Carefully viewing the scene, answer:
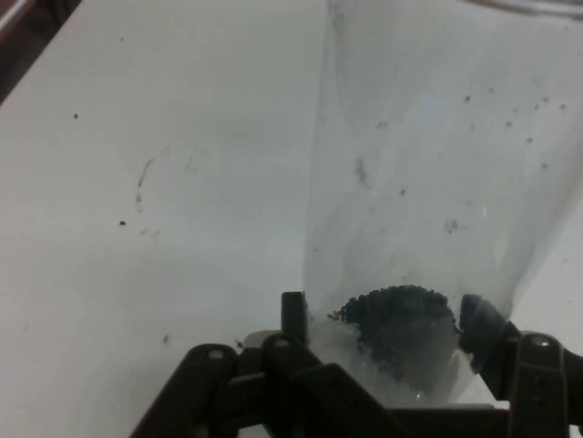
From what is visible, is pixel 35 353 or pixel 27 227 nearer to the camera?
pixel 35 353

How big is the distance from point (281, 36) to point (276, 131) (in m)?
0.105

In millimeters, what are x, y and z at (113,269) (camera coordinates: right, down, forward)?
(-84, 24, 263)

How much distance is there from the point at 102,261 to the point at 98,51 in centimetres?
18.5

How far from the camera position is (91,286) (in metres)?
0.256

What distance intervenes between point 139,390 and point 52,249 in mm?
90

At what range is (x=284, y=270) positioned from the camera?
0.865 feet

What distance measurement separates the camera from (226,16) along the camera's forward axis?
41.6 centimetres

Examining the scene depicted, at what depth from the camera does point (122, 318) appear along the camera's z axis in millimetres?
245

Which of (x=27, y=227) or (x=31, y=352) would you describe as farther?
(x=27, y=227)

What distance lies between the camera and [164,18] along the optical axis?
16.27 inches

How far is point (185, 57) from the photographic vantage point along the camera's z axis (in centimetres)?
38.1

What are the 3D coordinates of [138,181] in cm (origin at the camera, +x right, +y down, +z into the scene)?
(-8.4, -2.1, 30.1)

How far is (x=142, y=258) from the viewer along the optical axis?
0.267 meters

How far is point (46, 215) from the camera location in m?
0.284

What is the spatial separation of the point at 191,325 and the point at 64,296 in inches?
2.41

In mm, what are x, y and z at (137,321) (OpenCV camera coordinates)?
(-68, 45, 244)

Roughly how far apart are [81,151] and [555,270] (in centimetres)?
25.9

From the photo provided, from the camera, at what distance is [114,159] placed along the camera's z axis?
31.2 cm

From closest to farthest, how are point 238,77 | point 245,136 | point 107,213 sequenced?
point 107,213 → point 245,136 → point 238,77

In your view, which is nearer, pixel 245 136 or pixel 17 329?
pixel 17 329

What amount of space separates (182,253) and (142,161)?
7.1 cm

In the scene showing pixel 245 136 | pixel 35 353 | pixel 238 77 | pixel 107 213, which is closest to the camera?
pixel 35 353
